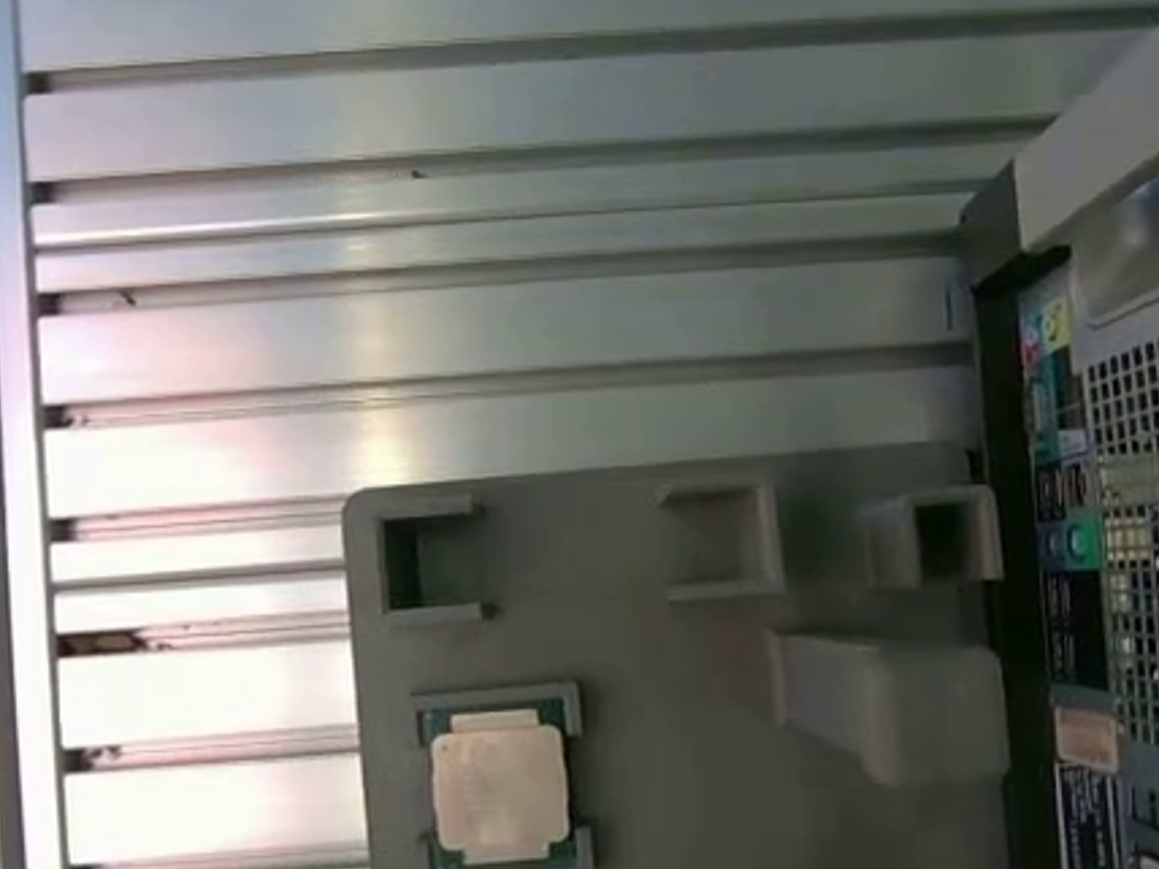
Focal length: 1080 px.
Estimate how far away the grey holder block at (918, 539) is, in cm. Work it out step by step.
Real size: about 4.3 cm
Opposite edges: (864, 546), (998, 531)
Size in the image = sqrt((998 - 864)^2 + (546 - 531)^2) = 135 px
Depth = focal length * real size / size in the image = 1080 * 4.3 / 135 = 34.4 cm
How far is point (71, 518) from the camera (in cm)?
37.0
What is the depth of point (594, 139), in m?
0.377
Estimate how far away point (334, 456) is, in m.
0.370
